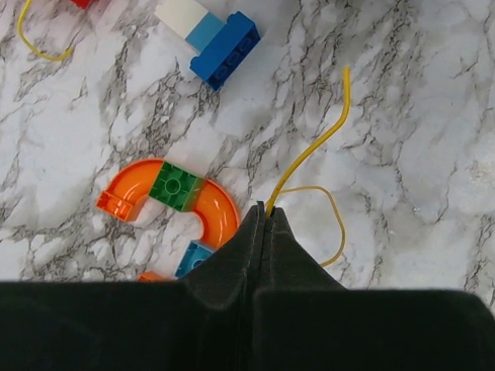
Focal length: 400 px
1. If the marble gets towed away from the middle of the image, which side goes first, left or right?
right
2. To have a horizontal scan of the image reach the blue brick near <238, 36> only after the marble, should it begin at the right or left edge?
right
